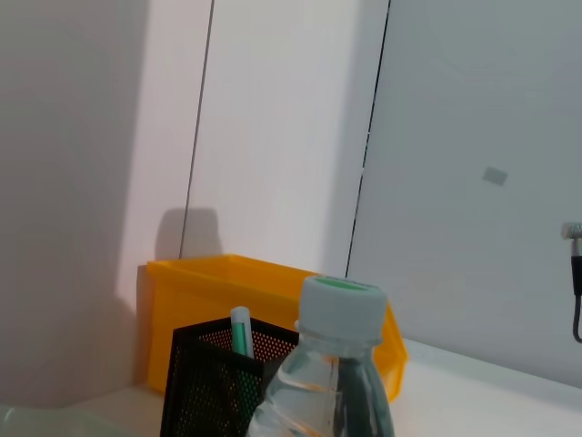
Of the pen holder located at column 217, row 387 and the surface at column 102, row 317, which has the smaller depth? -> pen holder located at column 217, row 387
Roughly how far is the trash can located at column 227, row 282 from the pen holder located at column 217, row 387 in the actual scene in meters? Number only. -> 0.146
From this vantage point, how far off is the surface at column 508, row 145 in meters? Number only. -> 0.807
